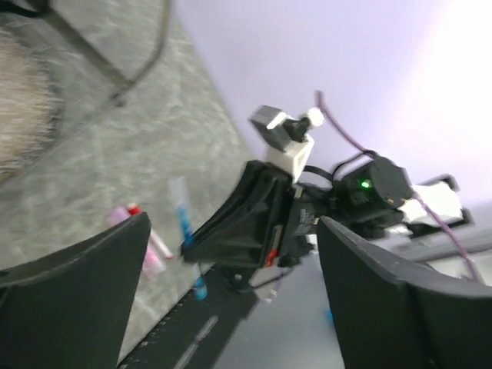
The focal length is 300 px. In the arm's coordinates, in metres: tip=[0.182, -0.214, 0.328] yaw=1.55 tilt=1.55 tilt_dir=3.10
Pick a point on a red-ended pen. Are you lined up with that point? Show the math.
Red-ended pen: at (159, 245)
Where the gripper would land if it went straight down: (13, 319)
Error right in the image: about 0.153 m
Error up in the image: about 0.143 m
Image right, in the arm's axes = (cos(yaw), sin(yaw)) = (cos(1.55), sin(1.55)) = (0.021, 1.000)
Image up, in the arm's axes = (-sin(yaw), cos(yaw)) = (-1.000, 0.021)
Move = error right * image right + error up * image up = 0.153 * (0.021, 1.000) + 0.143 * (-1.000, 0.021) = (-0.140, 0.156) m
Goal = tip + move = (0.182, -0.214) + (-0.140, 0.156) = (0.042, -0.058) m
Distance to move = sqrt((-0.140)^2 + 0.156^2) = 0.210 m
Lined up (within 0.02 m)? 0.210 >= 0.02, so no
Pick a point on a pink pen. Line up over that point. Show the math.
Pink pen: at (152, 267)
Where the gripper would land if it went straight down: (13, 319)
Error right in the image: about 0.142 m
Error up in the image: about 0.100 m
Image right, in the arm's axes = (cos(yaw), sin(yaw)) = (cos(1.55), sin(1.55)) = (0.021, 1.000)
Image up, in the arm's axes = (-sin(yaw), cos(yaw)) = (-1.000, 0.021)
Move = error right * image right + error up * image up = 0.142 * (0.021, 1.000) + 0.100 * (-1.000, 0.021) = (-0.097, 0.144) m
Goal = tip + move = (0.182, -0.214) + (-0.097, 0.144) = (0.085, -0.070) m
Distance to move = sqrt((-0.097)^2 + 0.144^2) = 0.174 m
Lined up already (within 0.02 m)? 0.174 >= 0.02, so no
